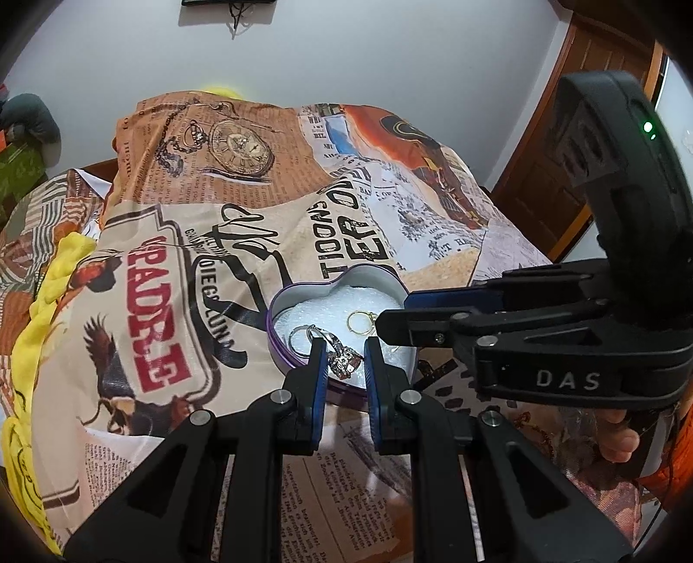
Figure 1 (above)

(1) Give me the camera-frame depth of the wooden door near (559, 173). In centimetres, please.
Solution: Looks like 127.7 centimeters.
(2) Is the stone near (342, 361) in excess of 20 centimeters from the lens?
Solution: Nope
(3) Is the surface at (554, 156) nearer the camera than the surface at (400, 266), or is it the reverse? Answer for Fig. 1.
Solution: The surface at (400, 266) sits closer.
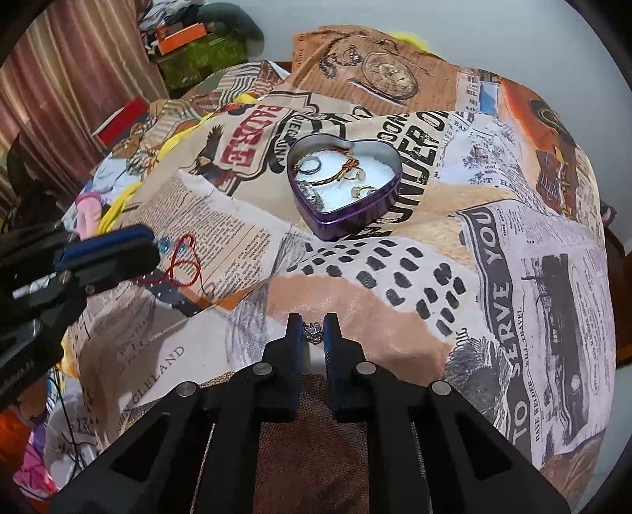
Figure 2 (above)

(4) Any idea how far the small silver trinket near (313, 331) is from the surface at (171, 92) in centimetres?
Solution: The distance is about 189.5 centimeters.
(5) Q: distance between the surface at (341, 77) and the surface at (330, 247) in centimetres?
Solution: Roughly 39.7 centimeters.
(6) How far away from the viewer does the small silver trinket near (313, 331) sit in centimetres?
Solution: The depth is 12.2 centimeters.
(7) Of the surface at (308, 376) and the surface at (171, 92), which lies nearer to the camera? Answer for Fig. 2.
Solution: It looks like the surface at (308, 376) is nearer.
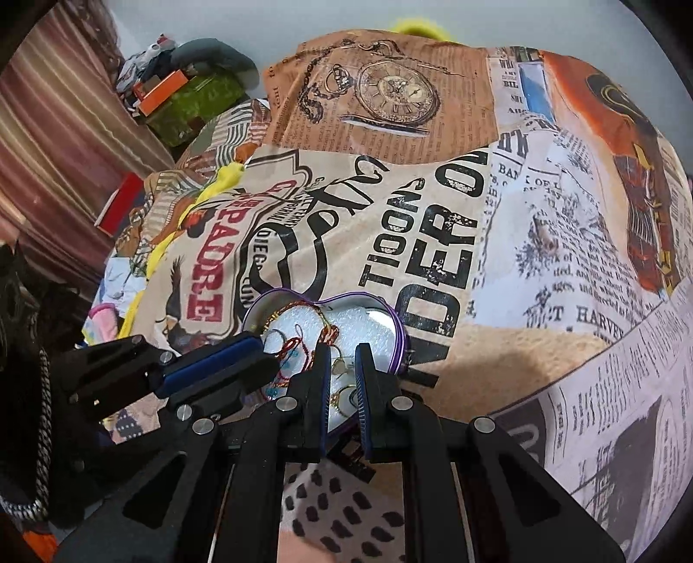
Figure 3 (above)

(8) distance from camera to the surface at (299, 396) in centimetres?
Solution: 8.5 centimeters, roughly.
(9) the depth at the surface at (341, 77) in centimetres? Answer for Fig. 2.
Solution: I'd say 37.1 centimeters.
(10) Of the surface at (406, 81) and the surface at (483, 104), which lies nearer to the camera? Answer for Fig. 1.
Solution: Looks like the surface at (406, 81).
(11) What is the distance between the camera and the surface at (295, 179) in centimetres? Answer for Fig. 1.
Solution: 42.8 centimeters, roughly.
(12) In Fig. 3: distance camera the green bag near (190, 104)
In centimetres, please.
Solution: Maybe 96.9 centimeters.
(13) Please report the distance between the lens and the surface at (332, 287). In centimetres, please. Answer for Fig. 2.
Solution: The surface at (332, 287) sits about 13.3 centimeters away.
